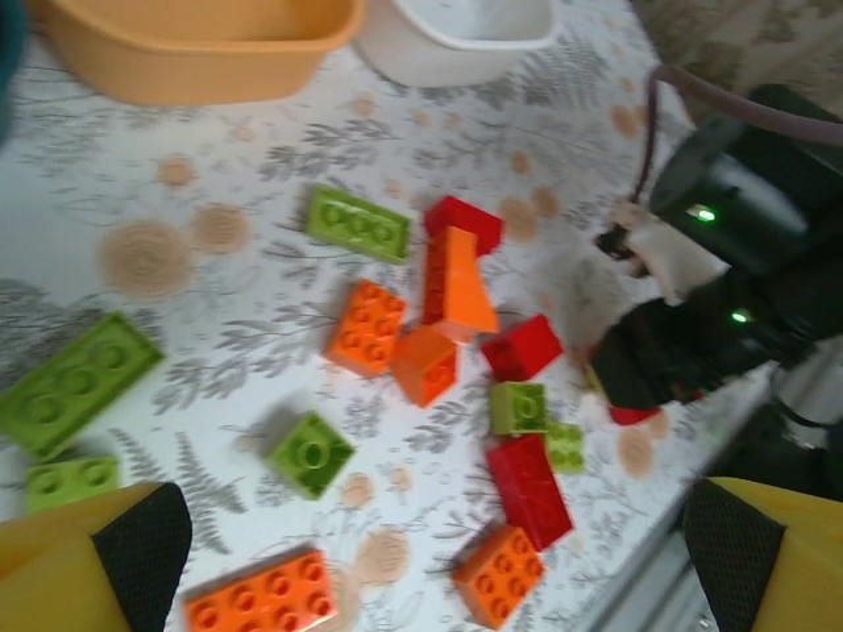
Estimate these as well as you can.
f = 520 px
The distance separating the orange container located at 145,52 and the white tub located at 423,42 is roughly 0.164 m.
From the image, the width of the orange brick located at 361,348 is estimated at 0.033 m.
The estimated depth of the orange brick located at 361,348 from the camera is 0.282 m.
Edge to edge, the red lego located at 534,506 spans 0.034 m.
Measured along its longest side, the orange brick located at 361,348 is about 0.051 m.
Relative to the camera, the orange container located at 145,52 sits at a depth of 0.226 m.
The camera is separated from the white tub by 0.320 m.
